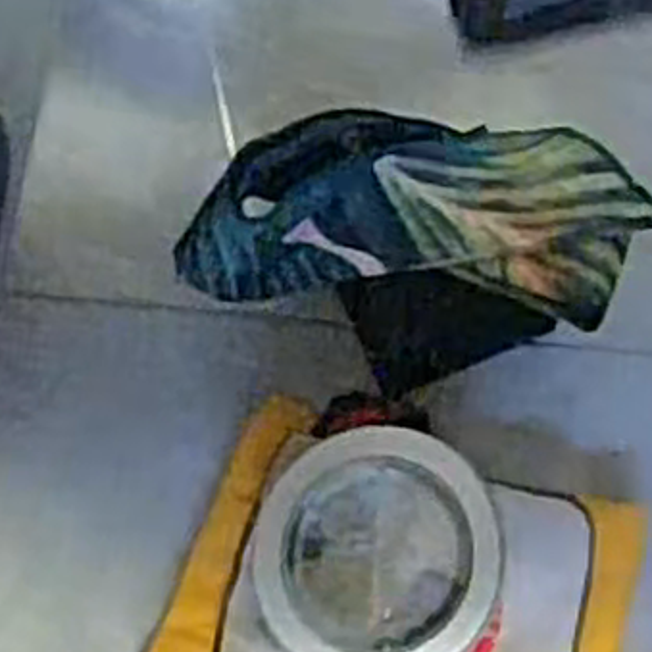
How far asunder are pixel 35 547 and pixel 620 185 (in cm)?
27.1

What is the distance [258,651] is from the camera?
21.40 inches

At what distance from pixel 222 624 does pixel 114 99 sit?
24.3 centimetres

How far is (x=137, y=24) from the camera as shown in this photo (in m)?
0.649

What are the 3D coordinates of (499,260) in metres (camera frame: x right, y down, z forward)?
(0.067, -0.025, 0.551)

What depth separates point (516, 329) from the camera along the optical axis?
0.606 meters

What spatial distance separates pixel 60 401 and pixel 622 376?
0.236m

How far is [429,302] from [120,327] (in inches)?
5.20

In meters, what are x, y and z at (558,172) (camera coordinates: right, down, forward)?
(0.092, -0.060, 0.553)

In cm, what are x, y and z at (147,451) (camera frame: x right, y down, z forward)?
(-7.3, 5.0, 60.5)

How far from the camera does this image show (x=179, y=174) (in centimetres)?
64.7

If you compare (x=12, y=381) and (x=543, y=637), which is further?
(x=12, y=381)

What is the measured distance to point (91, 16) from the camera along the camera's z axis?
643mm

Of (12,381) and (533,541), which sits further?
(12,381)

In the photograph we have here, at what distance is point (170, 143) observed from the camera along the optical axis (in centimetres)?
65.2

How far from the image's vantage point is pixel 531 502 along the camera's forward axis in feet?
1.823

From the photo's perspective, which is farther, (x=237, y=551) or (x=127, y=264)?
(x=127, y=264)

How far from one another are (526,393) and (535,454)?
28mm

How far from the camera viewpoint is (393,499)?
0.550 metres

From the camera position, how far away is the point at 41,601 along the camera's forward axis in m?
0.578

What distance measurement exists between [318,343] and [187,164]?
0.106m
